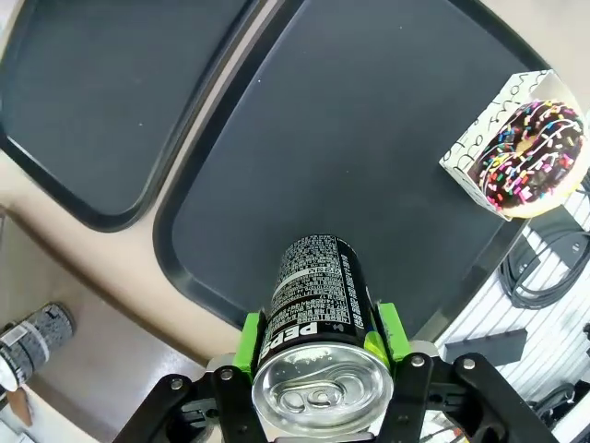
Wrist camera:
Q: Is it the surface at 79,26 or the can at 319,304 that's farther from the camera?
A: The surface at 79,26 is further.
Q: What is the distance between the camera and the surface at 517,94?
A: I'd estimate 194 millimetres.
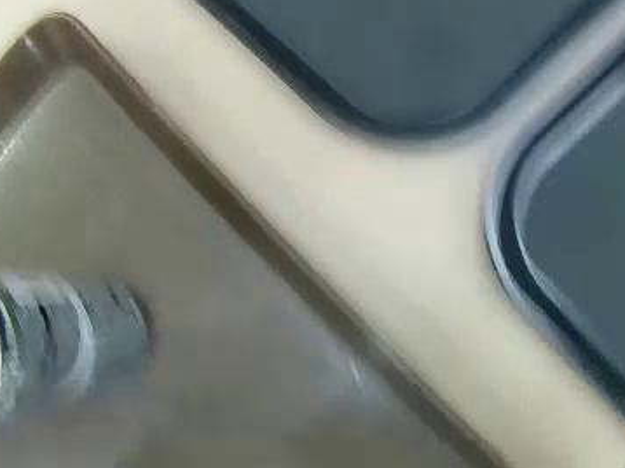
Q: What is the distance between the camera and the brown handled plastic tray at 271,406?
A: I'd estimate 282 millimetres.
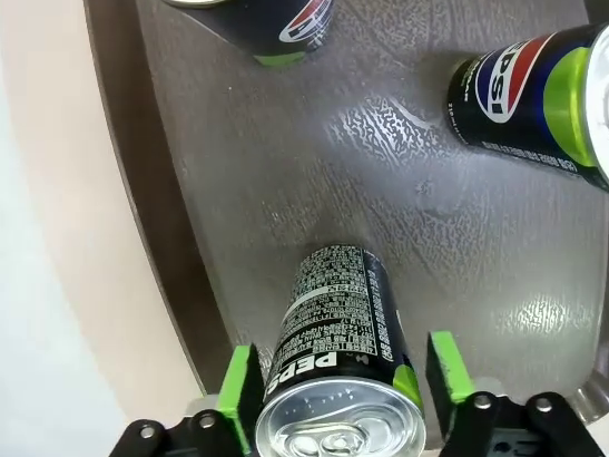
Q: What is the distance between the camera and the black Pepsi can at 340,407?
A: I'd estimate 102 millimetres.
